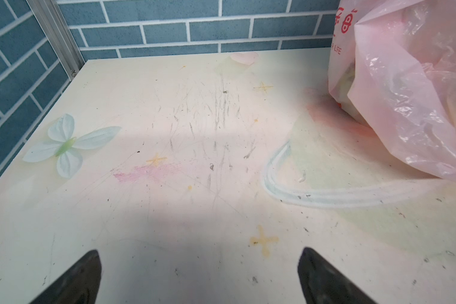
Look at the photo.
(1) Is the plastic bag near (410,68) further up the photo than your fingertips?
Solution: Yes.
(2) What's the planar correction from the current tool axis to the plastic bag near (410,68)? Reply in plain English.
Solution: To center the plastic bag near (410,68) on the tool axis, the gripper moves 0.176 metres to the right and 0.063 metres up.
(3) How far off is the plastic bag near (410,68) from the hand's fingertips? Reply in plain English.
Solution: The gap between the jaw tips and the plastic bag is about 0.216 metres.
